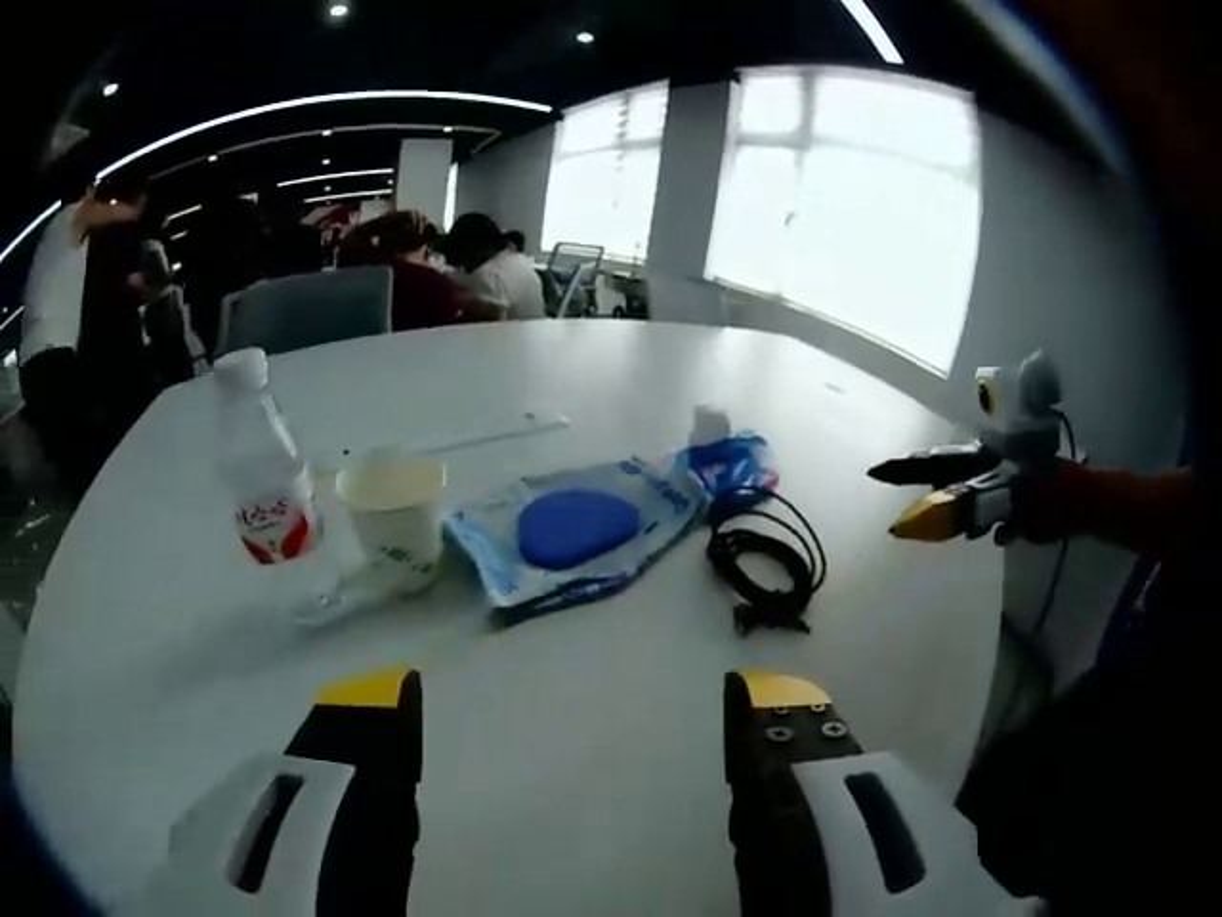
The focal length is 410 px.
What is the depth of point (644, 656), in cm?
23.9
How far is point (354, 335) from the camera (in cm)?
89.1
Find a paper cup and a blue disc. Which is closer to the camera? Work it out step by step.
Paper cup: pixel (405, 545), depth ≈ 23.7 cm
Blue disc: pixel (566, 526), depth ≈ 31.9 cm
Depths: 23.7 < 31.9
Closer to the camera: paper cup
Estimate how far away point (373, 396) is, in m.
0.514
